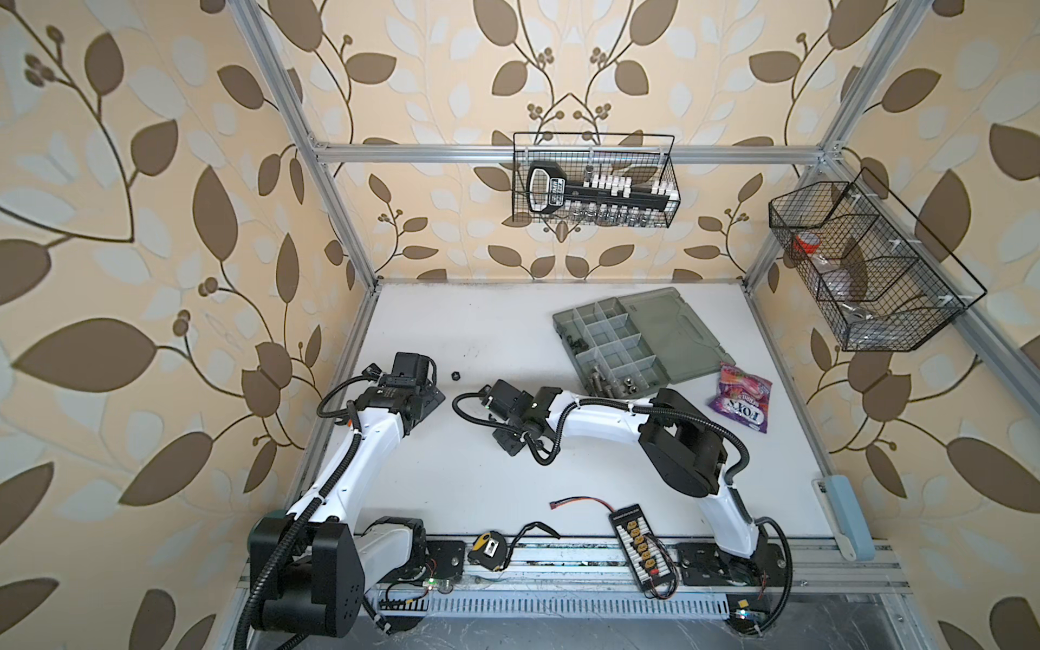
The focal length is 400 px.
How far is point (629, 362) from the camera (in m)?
0.993
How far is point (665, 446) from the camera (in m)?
0.509
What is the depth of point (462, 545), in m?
0.777
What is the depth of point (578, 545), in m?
0.785
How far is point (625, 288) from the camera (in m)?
1.214
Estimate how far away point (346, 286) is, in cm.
116.4
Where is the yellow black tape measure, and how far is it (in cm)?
(489, 544), 74.9 cm
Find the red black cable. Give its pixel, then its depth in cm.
(558, 502), 82.6 cm
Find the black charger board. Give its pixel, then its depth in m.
(634, 532), 0.771 m
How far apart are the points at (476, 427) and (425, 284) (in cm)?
65.6
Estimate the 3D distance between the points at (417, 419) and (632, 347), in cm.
63.5
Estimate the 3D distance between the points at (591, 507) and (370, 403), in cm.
50.3
